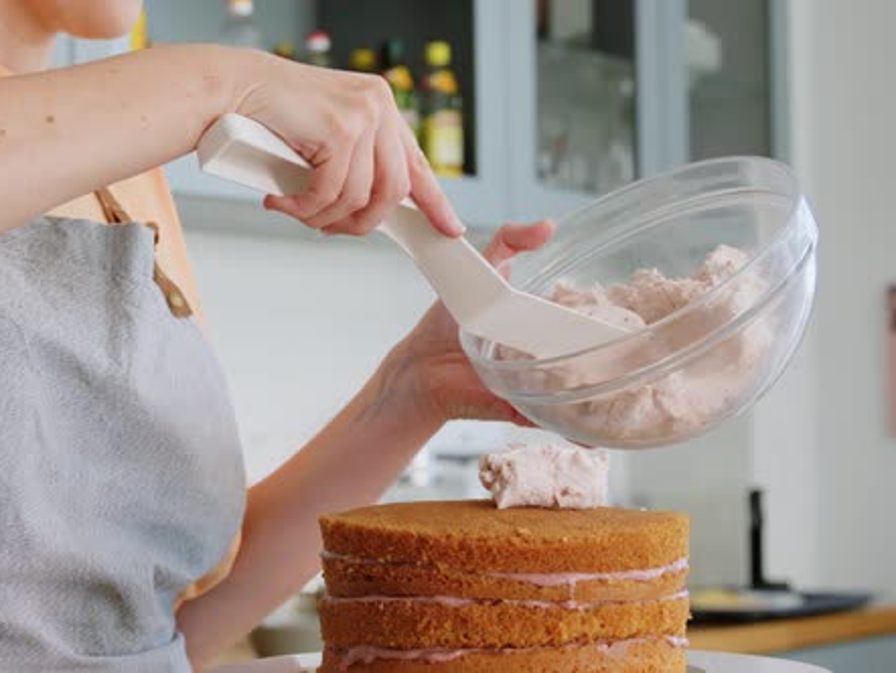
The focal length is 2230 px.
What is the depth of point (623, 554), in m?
1.216
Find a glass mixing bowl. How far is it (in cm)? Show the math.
Position in the image: (684, 341)
Endpoints: (530, 418), (801, 195)
Size in pixels = sqrt((801 - 530)^2 + (418 - 195)^2) = 351 px
Actual size: about 19.0 cm
Depth = focal length * actual size / size in pixels = 2230 * 19.0 / 351 = 120.7 cm
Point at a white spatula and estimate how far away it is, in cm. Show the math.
Position in the image: (422, 244)
Endpoints: (207, 130), (592, 345)
Size in pixels = sqrt((592 - 207)^2 + (345 - 130)^2) = 441 px
Actual size: about 24.6 cm
Depth = focal length * actual size / size in pixels = 2230 * 24.6 / 441 = 124.4 cm
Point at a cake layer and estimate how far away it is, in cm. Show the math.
Position in the image: (509, 538)
Endpoints: (323, 534), (688, 538)
Size in pixels = sqrt((688 - 323)^2 + (538 - 534)^2) = 365 px
Actual size: about 19.9 cm
Depth = focal length * actual size / size in pixels = 2230 * 19.9 / 365 = 121.6 cm
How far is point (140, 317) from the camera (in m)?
1.371
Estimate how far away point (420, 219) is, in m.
1.254
